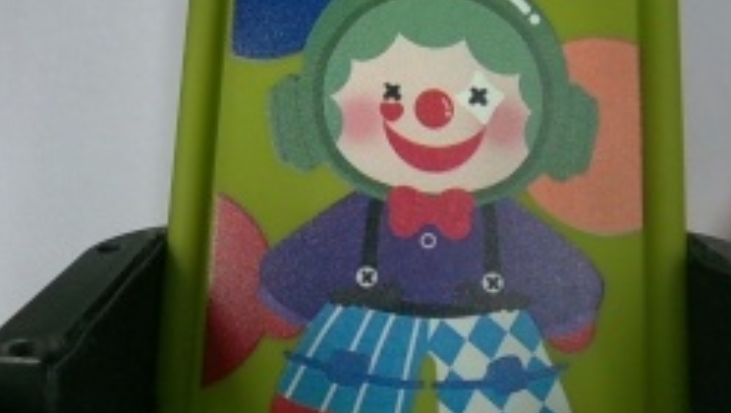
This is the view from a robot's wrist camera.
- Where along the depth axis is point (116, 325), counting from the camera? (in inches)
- about 2.7 in
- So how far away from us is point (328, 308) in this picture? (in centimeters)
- about 8.0 cm
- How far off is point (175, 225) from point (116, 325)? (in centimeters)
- about 1.7 cm
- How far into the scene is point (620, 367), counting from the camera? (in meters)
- about 0.079 m
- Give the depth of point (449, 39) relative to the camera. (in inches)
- about 3.4 in
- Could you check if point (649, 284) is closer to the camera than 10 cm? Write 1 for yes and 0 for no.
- 1
